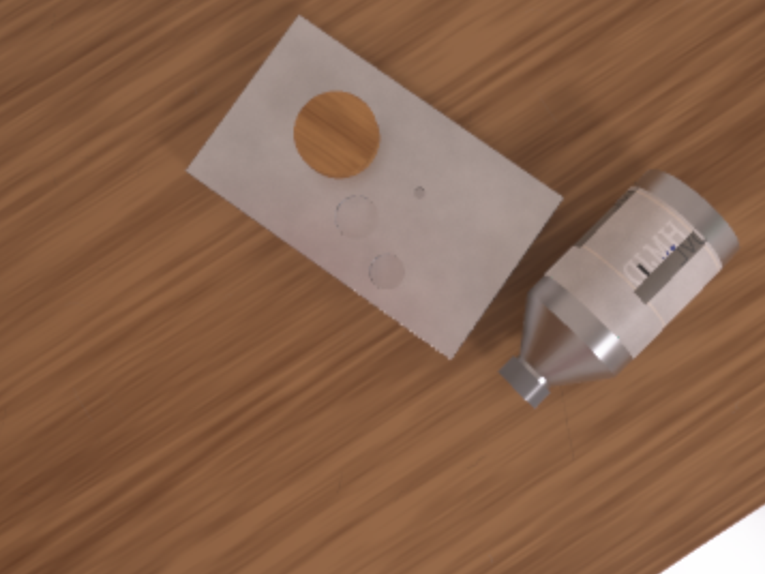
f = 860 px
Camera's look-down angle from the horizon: 86°
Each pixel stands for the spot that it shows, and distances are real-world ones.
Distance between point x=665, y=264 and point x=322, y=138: 8 inches
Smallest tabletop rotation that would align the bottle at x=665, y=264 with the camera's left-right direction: 45°
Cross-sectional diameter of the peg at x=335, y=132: 2 inches
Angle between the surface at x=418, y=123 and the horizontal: 0°
